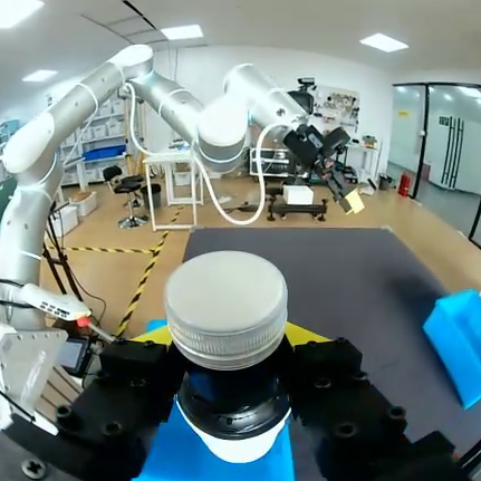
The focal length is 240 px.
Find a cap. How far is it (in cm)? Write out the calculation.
Position in the image: (225, 296)
Edge pixels: (165, 310), (286, 310)
Apparent span = 286 - 165 = 121 px
Real span: about 4.0 cm
Distance from the camera = focal length * real span / apparent span = 240 * 4.0 / 121 = 7.9 cm
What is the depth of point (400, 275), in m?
0.511
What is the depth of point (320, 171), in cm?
37.6
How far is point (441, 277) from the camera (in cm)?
161.0
